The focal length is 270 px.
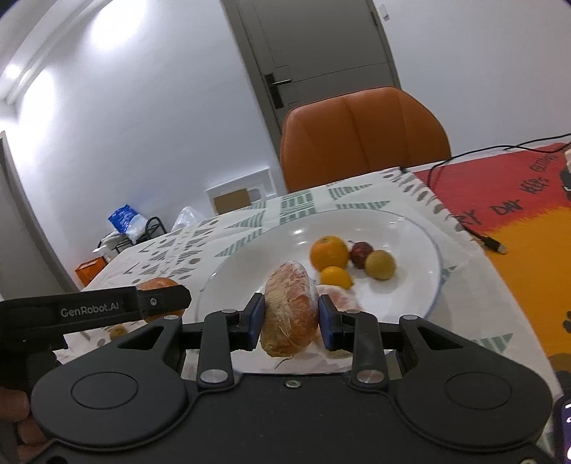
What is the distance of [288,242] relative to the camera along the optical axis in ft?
0.974

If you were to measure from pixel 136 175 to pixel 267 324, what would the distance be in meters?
2.047

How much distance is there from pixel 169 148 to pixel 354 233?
1755 millimetres

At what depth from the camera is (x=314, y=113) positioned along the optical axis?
69.4cm

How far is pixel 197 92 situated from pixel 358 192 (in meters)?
1.536

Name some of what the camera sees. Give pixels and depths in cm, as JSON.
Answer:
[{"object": "peeled citrus segment", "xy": [290, 309], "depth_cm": 11.8}]

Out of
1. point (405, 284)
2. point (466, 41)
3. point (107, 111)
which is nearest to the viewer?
point (405, 284)

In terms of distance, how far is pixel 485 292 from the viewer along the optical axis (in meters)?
0.165

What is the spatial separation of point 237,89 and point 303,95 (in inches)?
16.51

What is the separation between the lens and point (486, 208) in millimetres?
277

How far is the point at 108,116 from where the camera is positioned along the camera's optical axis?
4.907ft

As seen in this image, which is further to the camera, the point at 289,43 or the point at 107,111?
the point at 107,111

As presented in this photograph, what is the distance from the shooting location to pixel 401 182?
38.0 cm

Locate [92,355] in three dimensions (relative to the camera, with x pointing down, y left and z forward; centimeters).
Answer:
(3.3, 5.6, 5.2)

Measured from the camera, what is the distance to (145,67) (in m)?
1.350

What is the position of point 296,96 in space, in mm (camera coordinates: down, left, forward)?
(-857, -21, 1480)

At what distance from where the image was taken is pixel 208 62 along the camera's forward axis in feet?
4.493

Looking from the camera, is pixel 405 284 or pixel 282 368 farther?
pixel 405 284
